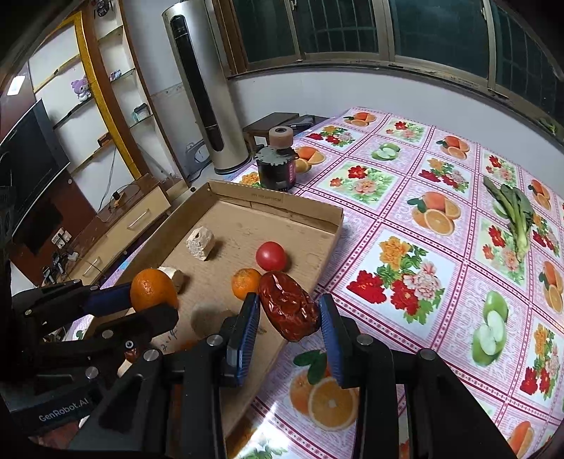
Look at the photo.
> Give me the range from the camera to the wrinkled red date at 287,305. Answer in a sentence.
The camera sees the wrinkled red date at 287,305 at a depth of 10.8 centimetres.
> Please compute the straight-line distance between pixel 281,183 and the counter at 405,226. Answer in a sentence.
In the real scene, pixel 281,183 and the counter at 405,226 are separated by 18.0 centimetres, point to point.
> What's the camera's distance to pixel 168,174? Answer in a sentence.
The range from the camera to pixel 168,174 is 181.1 centimetres.
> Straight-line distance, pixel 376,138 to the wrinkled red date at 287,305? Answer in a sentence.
The distance separating pixel 376,138 and the wrinkled red date at 287,305 is roughly 43.4 centimetres.
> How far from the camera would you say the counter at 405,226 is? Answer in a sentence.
The camera sees the counter at 405,226 at a depth of 24.3 centimetres.
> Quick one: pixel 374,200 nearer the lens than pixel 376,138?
yes
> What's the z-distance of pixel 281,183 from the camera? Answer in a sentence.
The photo places pixel 281,183 at a depth of 30.7 centimetres.
